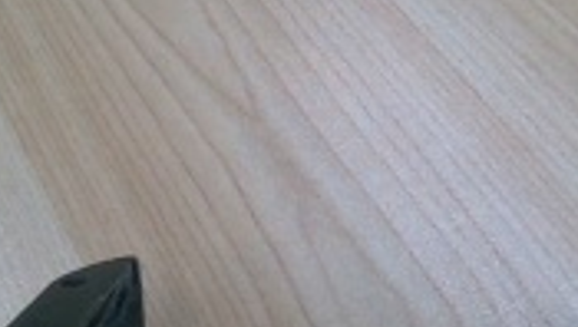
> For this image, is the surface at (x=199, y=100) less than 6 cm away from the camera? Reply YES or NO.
NO.
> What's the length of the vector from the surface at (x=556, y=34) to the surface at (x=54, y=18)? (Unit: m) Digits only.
0.099
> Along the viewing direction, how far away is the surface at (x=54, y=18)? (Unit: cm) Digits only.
14.9
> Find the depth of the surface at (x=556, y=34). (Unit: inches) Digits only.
5.5
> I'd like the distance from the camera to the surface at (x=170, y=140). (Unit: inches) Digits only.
5.1
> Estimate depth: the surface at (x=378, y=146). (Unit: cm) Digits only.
12.5
